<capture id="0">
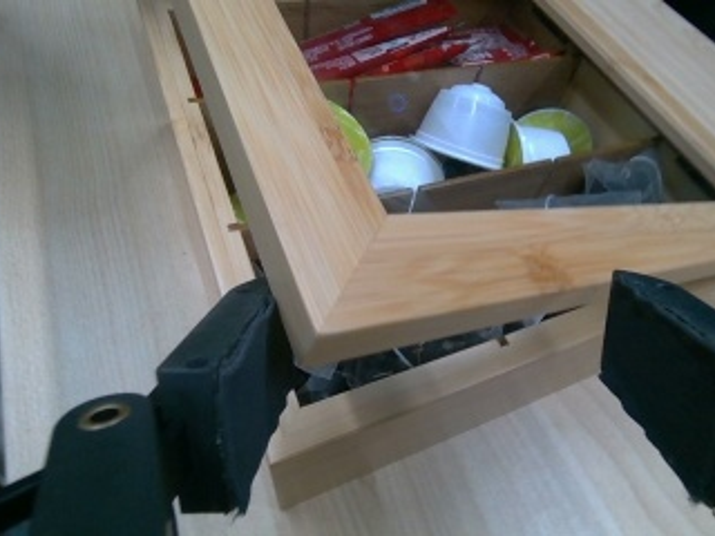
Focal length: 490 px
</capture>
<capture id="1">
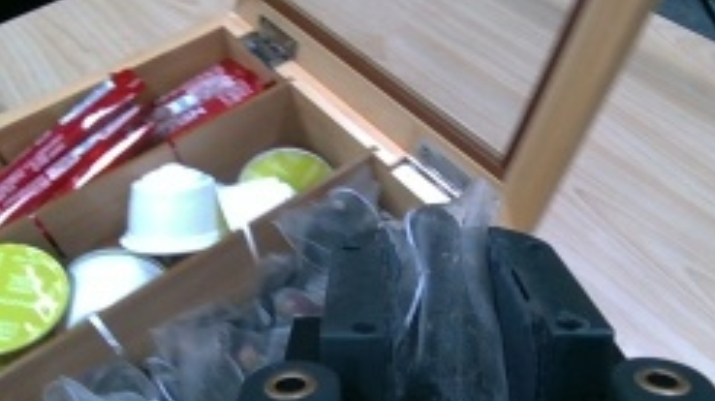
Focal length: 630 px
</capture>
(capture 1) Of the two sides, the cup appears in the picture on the left.
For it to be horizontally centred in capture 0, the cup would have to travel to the left.
